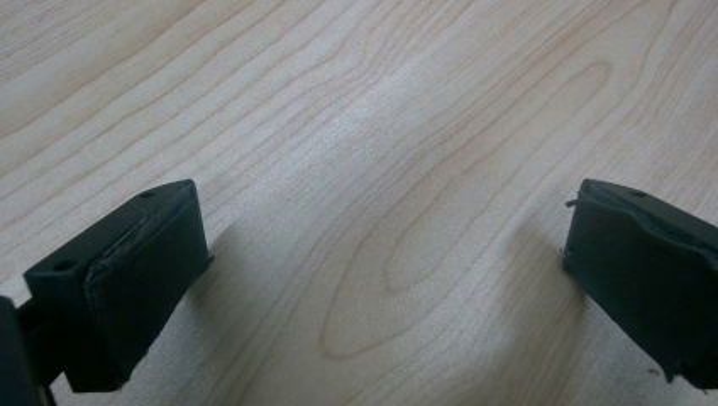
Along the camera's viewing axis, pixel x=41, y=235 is 9.7 centimetres out.
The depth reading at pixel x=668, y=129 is 11.1 centimetres.
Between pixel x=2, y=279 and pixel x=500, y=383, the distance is 12.6 centimetres.
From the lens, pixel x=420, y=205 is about 10.1 centimetres away.
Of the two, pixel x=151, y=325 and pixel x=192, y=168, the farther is pixel x=192, y=168.
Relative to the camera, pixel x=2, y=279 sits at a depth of 9.3 centimetres.
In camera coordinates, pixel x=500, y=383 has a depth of 8.5 centimetres.
